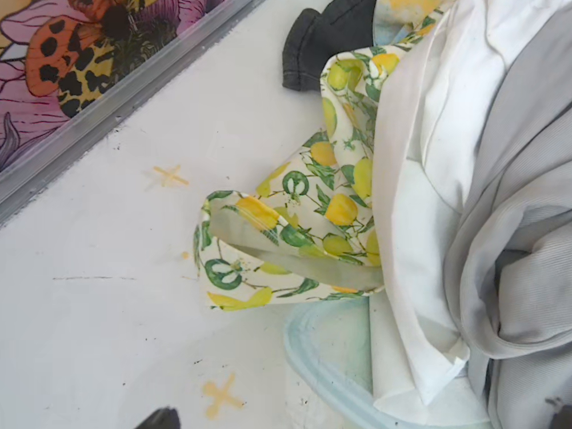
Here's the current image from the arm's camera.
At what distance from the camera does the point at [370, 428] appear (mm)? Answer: 230 millimetres
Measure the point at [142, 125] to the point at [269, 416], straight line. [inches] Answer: 7.8 inches
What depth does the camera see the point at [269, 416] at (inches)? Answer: 9.0 inches
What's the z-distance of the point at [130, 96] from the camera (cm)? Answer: 35.6 centimetres
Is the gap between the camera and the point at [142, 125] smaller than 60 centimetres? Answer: yep
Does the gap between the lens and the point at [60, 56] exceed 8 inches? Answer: yep
